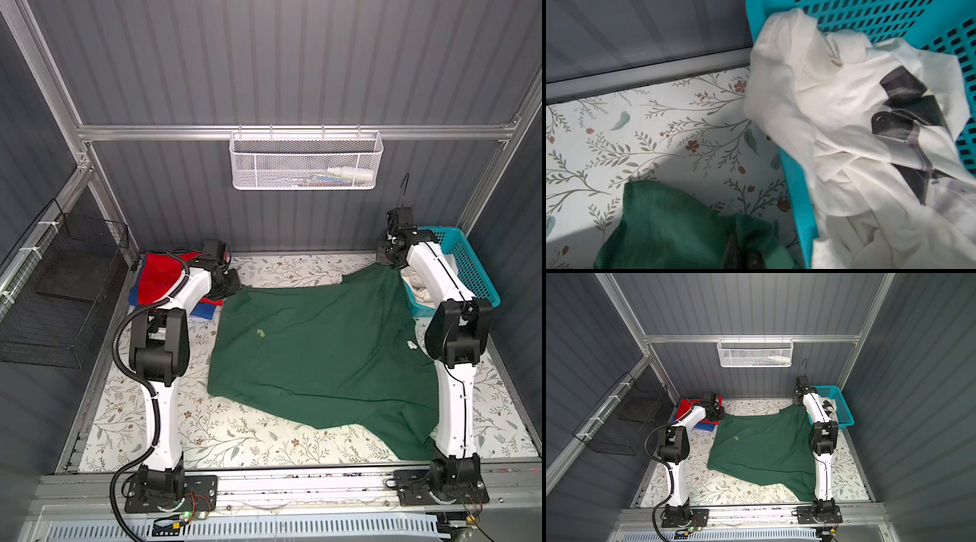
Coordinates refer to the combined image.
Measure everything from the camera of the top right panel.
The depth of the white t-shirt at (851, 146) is 220 millimeters.
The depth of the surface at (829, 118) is 251 millimeters.
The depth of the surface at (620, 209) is 205 millimeters.
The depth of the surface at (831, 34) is 199 millimeters.
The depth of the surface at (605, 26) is 186 millimeters.
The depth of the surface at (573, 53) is 206 millimeters.
